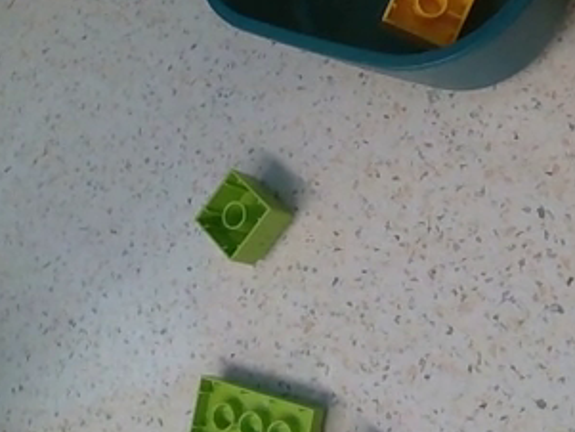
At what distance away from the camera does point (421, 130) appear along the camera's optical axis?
0.33 m

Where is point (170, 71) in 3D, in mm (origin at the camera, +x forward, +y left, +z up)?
(421, 64, 81)

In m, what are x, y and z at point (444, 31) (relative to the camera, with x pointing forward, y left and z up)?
(0.308, -0.066, 0.077)

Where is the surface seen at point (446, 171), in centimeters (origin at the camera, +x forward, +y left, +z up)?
(31.9, -6.9, 1.9)

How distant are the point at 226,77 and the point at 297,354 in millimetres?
151

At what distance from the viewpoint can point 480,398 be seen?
29.4cm

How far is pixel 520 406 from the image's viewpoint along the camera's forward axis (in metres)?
0.28

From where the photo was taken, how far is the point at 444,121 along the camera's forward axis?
0.32 metres

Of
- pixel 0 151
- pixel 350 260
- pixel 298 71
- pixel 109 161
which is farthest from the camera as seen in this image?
pixel 0 151

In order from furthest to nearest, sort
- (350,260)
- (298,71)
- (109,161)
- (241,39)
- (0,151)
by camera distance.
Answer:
(0,151) > (109,161) > (241,39) > (298,71) > (350,260)

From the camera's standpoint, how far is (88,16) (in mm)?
469

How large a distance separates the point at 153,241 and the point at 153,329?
1.83 inches

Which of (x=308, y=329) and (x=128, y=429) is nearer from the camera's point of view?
(x=308, y=329)

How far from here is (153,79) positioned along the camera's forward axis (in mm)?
428

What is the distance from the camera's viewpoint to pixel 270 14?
0.35 metres

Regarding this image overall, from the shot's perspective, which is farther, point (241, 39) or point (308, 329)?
point (241, 39)

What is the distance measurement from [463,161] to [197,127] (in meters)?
0.15

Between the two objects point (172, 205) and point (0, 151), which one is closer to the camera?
point (172, 205)

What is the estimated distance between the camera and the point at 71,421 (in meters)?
0.41

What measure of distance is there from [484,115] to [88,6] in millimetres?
274

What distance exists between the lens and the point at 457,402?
11.76 inches

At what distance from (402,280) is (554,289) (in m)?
0.07

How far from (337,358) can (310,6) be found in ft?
0.56
